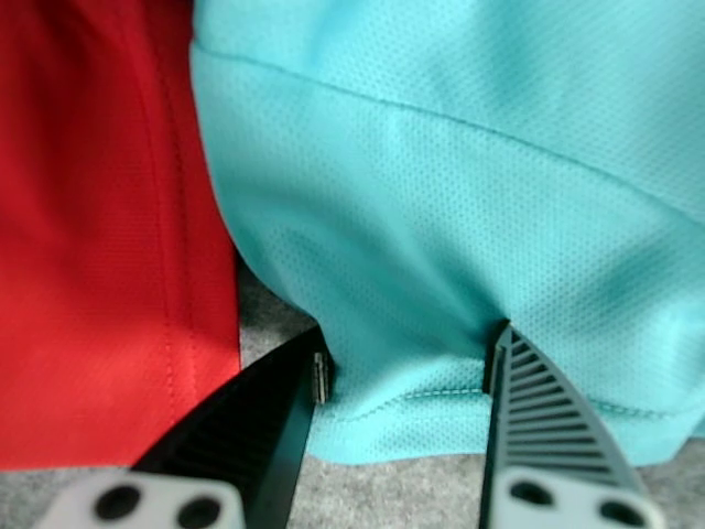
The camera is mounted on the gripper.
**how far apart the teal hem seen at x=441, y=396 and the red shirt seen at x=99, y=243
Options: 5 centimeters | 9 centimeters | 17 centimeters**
9 centimeters

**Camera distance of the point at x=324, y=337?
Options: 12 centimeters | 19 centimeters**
12 centimeters

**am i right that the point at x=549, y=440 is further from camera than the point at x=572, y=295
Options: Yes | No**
No

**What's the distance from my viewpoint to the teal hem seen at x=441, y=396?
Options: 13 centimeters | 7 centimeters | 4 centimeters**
13 centimeters

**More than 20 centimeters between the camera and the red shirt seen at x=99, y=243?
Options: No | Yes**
No

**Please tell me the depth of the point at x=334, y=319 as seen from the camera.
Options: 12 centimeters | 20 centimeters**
12 centimeters

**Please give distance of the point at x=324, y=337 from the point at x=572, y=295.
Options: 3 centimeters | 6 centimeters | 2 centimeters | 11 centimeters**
6 centimeters

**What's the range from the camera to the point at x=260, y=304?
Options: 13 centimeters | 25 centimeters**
13 centimeters

